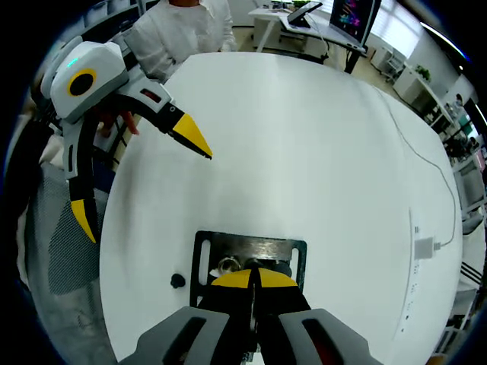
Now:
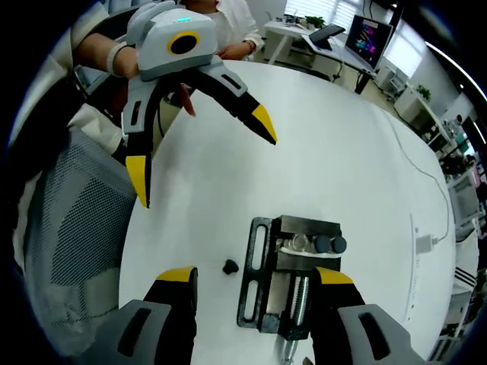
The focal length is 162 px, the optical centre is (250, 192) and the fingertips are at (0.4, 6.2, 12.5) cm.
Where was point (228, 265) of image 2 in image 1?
[174, 280]
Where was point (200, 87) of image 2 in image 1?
[125, 108]
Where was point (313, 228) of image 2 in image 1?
[252, 248]
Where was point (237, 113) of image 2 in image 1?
[166, 129]
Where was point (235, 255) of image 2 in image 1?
[183, 269]
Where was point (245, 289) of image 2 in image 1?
[194, 304]
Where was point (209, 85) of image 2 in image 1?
[131, 105]
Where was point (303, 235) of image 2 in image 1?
[231, 257]
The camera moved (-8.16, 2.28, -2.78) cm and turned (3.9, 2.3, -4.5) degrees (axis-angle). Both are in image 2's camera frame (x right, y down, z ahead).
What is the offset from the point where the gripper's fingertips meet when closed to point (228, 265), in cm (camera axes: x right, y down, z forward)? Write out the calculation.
In image 1: (174, 280)
Lens distortion: too large to triangulate
Depth by eye ≈ 17.8 cm
Right of the camera ≈ -2.6 cm
Down from the camera ≈ 8.7 cm
From the fingertips = (right, down, depth) − fingertips = (-2.6, 8.7, 17.8) − (0.4, 6.2, 12.5) = (-3.0, 2.5, 5.3) cm
Is that point where the fingertips would close? no
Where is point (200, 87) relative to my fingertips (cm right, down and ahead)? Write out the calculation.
In image 1: (125, 108)
Lens distortion: too large to triangulate
Depth by eye ≈ 14.0 cm
Right of the camera ≈ -5.3 cm
Down from the camera ≈ -11.3 cm
From the fingertips = (right, down, depth) − fingertips = (-5.3, -11.3, 14.0) − (0.4, 6.2, 12.5) = (-5.7, -17.5, 1.5) cm
Is that point where the fingertips would close? no
